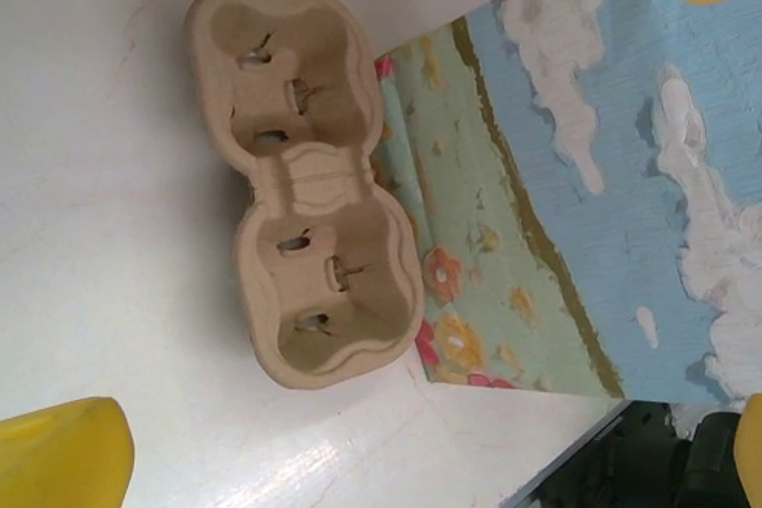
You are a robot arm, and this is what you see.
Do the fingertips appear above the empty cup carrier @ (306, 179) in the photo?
No.
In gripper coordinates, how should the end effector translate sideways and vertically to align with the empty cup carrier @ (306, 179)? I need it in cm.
It's 6.3 centimeters to the left and 5.3 centimeters down.
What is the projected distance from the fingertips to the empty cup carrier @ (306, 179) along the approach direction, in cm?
About 21.7 centimeters, forward only.
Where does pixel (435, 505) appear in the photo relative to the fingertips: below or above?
In the photo, pixel (435, 505) is below the fingertips.
